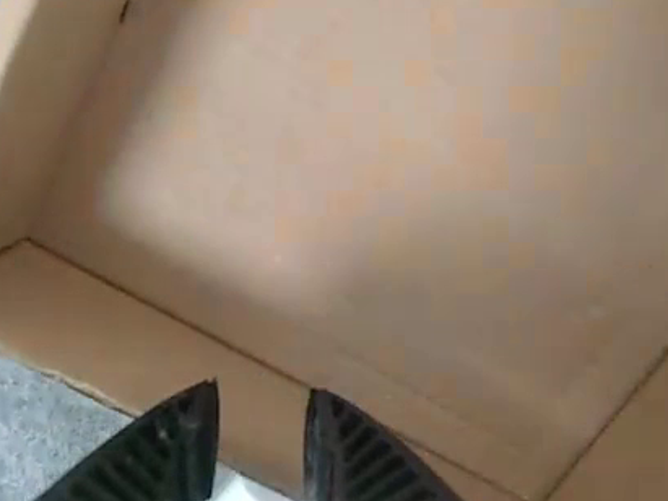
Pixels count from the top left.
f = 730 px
* **camera depth of the spot at pixel x=566, y=457:** 18 cm.
* **depth to the spot at pixel x=392, y=113:** 16 cm.
* **the spot at pixel x=88, y=275 depth value:** 16 cm.
* **the spot at pixel x=553, y=38 distance from lens:** 17 cm.
